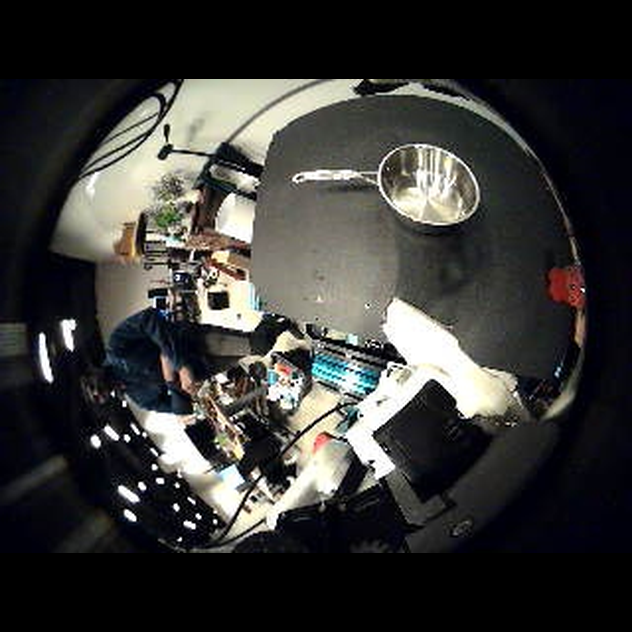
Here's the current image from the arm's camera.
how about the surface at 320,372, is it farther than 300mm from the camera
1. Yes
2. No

1.

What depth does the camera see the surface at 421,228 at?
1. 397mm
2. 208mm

2.

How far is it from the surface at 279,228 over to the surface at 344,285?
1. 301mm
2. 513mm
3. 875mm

1.

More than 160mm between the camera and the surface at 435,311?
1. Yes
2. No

1.

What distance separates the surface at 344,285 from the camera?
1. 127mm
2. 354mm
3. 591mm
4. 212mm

2.

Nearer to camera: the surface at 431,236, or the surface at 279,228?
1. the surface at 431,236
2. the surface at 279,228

1.

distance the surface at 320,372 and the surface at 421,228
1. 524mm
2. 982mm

1.

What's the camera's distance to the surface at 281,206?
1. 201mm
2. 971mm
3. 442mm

3.

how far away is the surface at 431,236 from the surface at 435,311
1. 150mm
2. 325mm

1.

